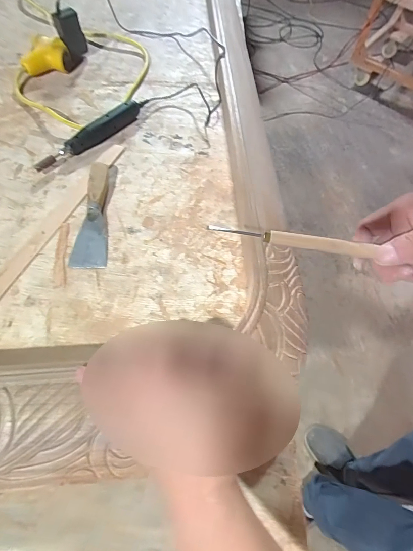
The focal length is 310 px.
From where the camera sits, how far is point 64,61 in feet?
1.969

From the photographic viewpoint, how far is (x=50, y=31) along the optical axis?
2.173 ft

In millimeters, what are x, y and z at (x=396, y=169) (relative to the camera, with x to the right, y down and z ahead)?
(1187, -664, 1898)

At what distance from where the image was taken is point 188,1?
81.3 centimetres

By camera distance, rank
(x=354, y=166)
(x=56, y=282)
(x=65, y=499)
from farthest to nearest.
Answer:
(x=354, y=166) > (x=56, y=282) > (x=65, y=499)

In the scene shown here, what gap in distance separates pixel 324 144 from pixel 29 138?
1854mm

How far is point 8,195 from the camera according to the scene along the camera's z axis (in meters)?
0.452

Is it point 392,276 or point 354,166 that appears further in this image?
point 354,166

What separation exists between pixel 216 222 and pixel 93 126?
25.8cm

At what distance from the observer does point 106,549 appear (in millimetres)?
262

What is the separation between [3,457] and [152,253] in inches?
9.88

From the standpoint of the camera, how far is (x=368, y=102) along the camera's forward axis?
7.208 ft

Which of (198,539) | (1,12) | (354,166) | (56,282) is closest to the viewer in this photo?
(198,539)

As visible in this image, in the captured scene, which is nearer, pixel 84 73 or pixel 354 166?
pixel 84 73

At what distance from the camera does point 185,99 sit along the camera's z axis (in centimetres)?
58.2

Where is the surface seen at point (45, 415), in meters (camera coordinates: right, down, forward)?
(-0.141, 0.122, 0.276)

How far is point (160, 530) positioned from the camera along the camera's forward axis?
26.8 cm

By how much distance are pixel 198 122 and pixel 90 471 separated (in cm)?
52.4

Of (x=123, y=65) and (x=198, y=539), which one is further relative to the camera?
(x=123, y=65)

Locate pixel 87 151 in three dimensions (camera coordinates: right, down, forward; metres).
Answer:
(-0.186, -0.195, 0.493)

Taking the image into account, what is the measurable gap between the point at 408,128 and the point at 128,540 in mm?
2628

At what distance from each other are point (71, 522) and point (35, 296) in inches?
9.06

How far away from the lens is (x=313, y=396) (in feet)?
3.682
